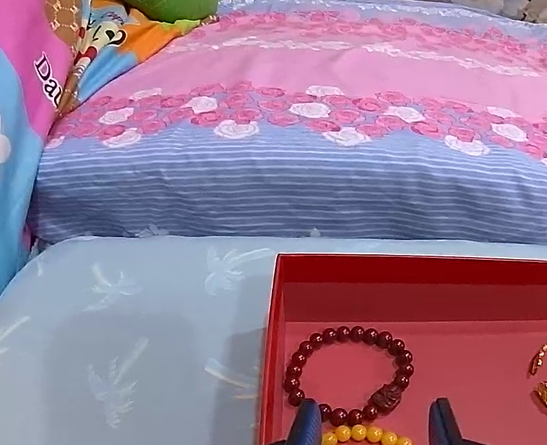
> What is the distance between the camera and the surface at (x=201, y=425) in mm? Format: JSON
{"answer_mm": 186}
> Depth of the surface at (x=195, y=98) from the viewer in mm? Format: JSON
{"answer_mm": 417}
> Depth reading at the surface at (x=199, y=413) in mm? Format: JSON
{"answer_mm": 192}
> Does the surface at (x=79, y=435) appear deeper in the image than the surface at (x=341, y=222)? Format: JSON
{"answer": false}
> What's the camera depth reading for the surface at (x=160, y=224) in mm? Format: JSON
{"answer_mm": 343}
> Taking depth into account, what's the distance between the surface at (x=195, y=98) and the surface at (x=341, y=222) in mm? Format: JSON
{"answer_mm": 204}
